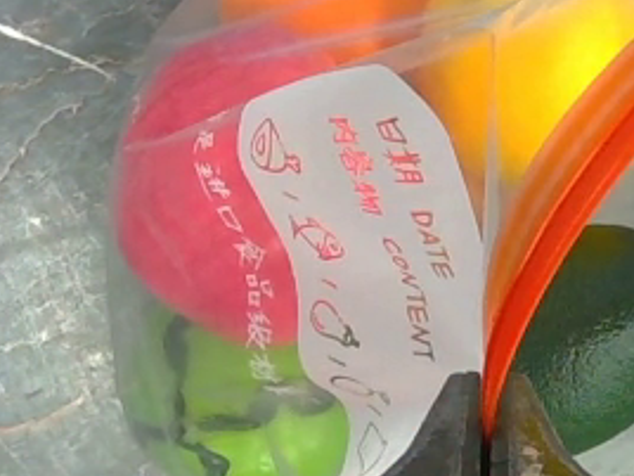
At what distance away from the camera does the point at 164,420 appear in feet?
1.126

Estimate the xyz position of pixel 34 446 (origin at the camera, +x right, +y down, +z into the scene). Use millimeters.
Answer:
(-100, 75, 354)

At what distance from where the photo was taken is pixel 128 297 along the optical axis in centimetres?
34.3

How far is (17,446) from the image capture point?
35.3 cm

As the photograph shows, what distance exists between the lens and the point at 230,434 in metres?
0.268

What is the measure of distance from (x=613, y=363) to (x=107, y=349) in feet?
0.628

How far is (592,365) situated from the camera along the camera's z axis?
231mm

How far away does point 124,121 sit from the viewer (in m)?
0.340

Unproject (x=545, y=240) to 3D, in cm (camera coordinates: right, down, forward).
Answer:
(3.0, 0.0, 11.9)

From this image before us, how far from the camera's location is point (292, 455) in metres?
0.263

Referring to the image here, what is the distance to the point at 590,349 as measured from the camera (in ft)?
0.754

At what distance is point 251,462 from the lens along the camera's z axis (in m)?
0.269

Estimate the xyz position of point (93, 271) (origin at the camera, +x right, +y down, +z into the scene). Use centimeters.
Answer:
(-7.7, 1.2, 34.7)
